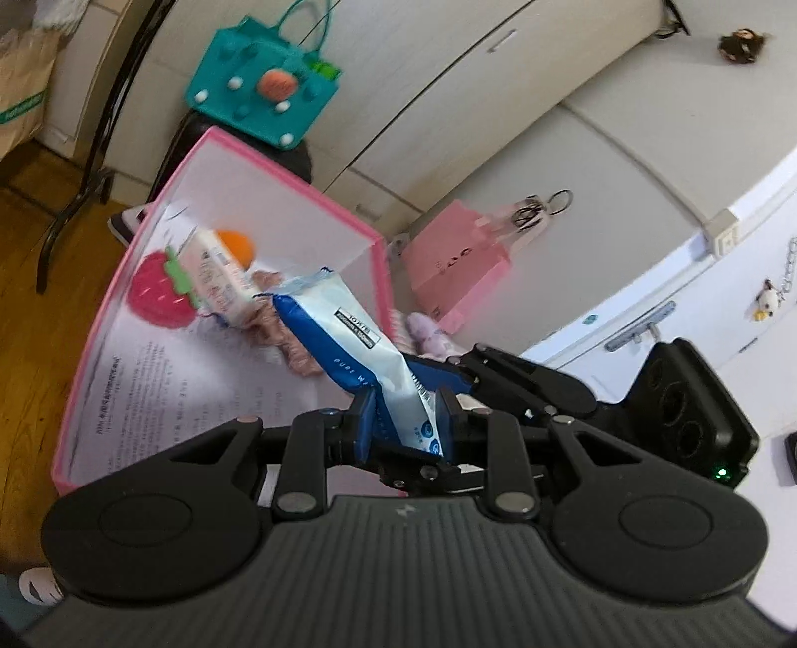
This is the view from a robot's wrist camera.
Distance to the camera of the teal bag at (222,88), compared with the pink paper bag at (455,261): closer.
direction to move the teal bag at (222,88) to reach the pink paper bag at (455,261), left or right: right
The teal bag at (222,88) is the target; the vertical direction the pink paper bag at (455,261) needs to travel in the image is up.
